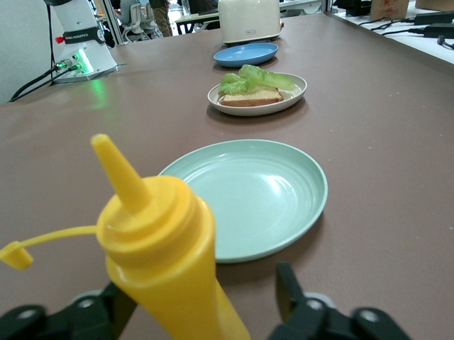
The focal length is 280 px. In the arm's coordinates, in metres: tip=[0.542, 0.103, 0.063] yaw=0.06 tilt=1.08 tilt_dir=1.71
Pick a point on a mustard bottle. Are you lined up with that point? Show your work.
Mustard bottle: pixel (153, 229)
Going straight down, the gripper lands at: (229, 328)
Gap right in the image ≈ 0.000 m
Gap up in the image ≈ -0.042 m (measured parallel to the ground, though from here the point appears above the landing spot)
Image right, in the arm's axes = (cos(yaw), sin(yaw)) = (cos(0.06), sin(0.06)) = (0.998, 0.060)
Image up, in the arm's axes = (-sin(yaw), cos(yaw)) = (-0.060, 0.998)
Move = gap right × image right + gap up × image up = 0.000 × (0.998, 0.060) + (-0.042) × (-0.060, 0.998) = (0.003, -0.042) m
New position = tip + move = (0.542, 0.103) + (0.003, -0.042) = (0.545, 0.061) m
Distance to move = √(0.003² + (-0.042)²) = 0.042 m
Lined up (within 0.02 m)? 0.042 ≥ 0.02, so no
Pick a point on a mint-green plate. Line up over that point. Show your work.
Mint-green plate: pixel (264, 188)
Going straight down, the gripper lands at: (229, 328)
Gap right in the image ≈ 0.045 m
Gap up in the image ≈ 0.153 m
Image right, in the arm's axes = (cos(yaw), sin(yaw)) = (cos(0.06), sin(0.06)) = (0.998, 0.060)
Image up, in the arm's axes = (-sin(yaw), cos(yaw)) = (-0.060, 0.998)
Move = gap right × image right + gap up × image up = 0.045 × (0.998, 0.060) + 0.153 × (-0.060, 0.998) = (0.036, 0.155) m
New position = tip + move = (0.542, 0.103) + (0.036, 0.155) = (0.578, 0.258) m
Distance to move = √(0.036² + 0.155²) = 0.159 m
Lined up before the move (within 0.02 m)? 0.159 ≥ 0.02, so no
